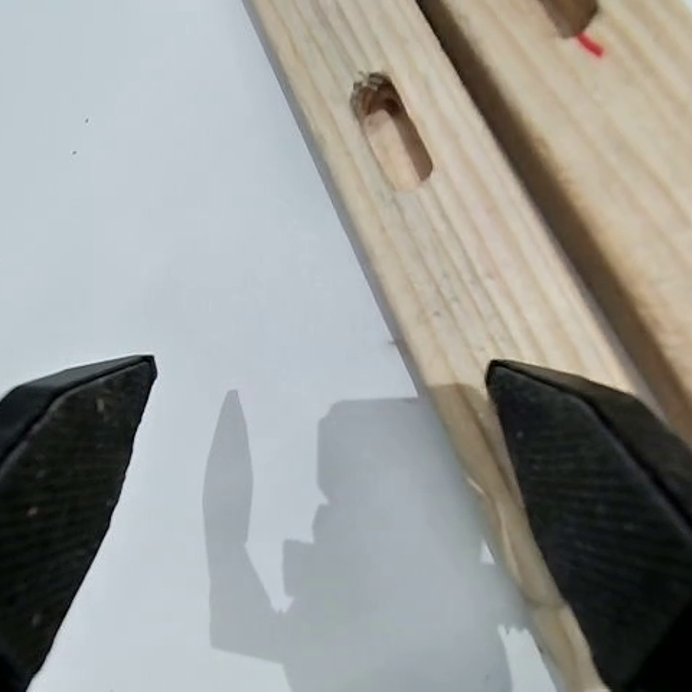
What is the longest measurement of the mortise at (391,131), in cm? approximately 3.3 centimeters
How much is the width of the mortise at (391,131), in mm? approximately 12 millimeters
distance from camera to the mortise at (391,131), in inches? approximately 4.5 inches
